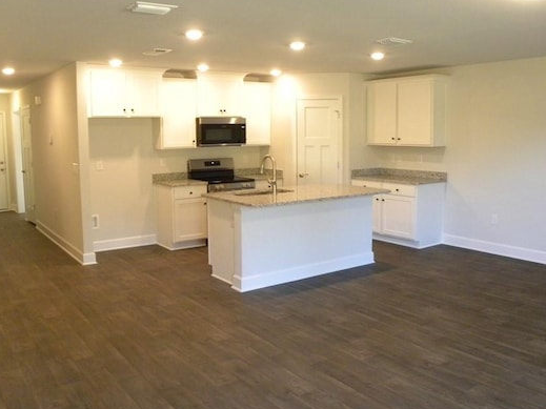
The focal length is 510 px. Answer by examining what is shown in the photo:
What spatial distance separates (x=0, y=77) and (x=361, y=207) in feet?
17.4

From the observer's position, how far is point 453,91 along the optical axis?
6681 millimetres

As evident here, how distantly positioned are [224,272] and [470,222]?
11.2 feet

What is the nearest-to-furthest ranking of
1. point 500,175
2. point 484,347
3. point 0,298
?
point 484,347 < point 0,298 < point 500,175

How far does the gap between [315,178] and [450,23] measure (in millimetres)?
3731

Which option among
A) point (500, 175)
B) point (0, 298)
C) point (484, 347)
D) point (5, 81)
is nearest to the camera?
point (484, 347)

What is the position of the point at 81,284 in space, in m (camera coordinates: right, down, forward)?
(-2.00, 0.84, 5.29)

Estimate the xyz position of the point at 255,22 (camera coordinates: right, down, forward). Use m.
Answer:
(-0.13, -1.36, 3.73)

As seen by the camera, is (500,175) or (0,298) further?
(500,175)

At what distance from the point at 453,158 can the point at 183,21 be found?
175 inches

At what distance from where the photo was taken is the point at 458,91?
261 inches

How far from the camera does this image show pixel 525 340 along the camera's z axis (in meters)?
3.88

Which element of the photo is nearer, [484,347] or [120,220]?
[484,347]

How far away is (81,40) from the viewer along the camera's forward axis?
4375mm

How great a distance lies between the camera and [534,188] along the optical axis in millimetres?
5981

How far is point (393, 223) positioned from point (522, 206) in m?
1.56

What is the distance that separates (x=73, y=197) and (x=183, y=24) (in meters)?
3.38

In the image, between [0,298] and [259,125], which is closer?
[0,298]

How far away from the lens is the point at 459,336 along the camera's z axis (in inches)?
155

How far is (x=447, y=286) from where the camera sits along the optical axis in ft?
17.0

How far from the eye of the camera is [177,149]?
7.23m

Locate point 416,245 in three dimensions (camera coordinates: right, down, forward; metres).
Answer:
(1.89, 0.54, 6.79)

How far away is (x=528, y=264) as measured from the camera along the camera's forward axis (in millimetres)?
5970
